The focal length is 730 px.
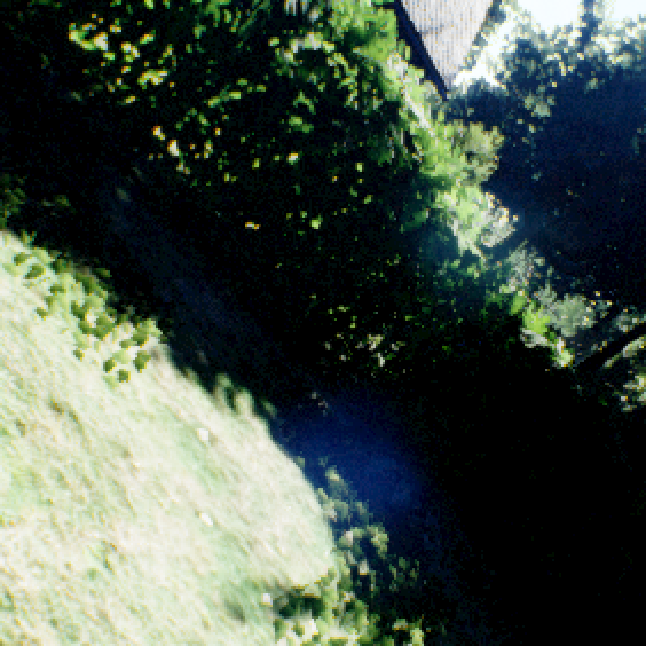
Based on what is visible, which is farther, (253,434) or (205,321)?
(205,321)

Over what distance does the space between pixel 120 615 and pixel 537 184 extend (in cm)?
6625

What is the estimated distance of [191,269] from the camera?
244 inches

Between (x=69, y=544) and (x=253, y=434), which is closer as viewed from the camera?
(x=69, y=544)

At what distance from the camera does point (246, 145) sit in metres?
6.20

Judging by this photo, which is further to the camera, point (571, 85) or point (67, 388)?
point (571, 85)

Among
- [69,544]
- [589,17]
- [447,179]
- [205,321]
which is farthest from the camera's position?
[589,17]

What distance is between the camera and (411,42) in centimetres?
1535

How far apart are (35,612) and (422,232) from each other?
5.01 m

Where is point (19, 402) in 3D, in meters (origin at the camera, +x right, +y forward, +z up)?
(-1.27, 3.32, -0.34)

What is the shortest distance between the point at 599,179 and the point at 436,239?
58.3 meters

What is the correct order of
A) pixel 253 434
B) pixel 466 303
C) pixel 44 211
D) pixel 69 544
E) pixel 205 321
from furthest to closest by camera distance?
pixel 466 303, pixel 205 321, pixel 253 434, pixel 44 211, pixel 69 544

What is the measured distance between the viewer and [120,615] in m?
3.04

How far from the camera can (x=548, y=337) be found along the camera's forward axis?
28.9ft

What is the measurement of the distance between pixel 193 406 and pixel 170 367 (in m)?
0.29

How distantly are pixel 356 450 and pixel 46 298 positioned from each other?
3866 millimetres

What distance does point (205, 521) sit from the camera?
4.03m

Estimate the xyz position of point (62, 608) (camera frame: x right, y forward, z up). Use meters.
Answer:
(-0.93, 2.81, -1.06)

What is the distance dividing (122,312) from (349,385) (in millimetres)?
4235

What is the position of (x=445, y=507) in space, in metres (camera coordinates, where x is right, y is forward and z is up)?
(1.64, 9.36, -2.42)

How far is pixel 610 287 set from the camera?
2366 inches

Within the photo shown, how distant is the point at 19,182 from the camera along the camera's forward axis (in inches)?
174

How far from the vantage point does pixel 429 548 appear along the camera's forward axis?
7.55 metres
